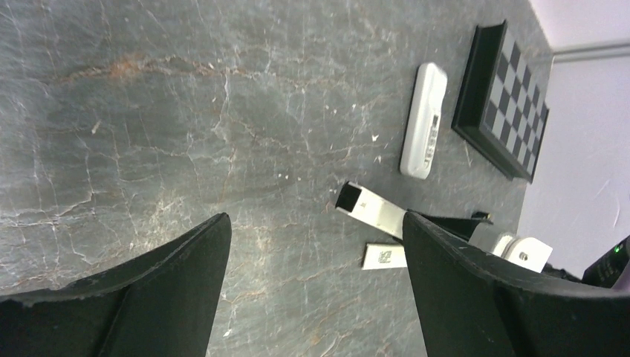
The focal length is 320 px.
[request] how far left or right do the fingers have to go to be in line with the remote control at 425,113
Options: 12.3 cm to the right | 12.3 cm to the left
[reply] 12.3 cm to the right
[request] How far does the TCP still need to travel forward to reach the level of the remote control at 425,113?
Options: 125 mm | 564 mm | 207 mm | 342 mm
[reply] 207 mm
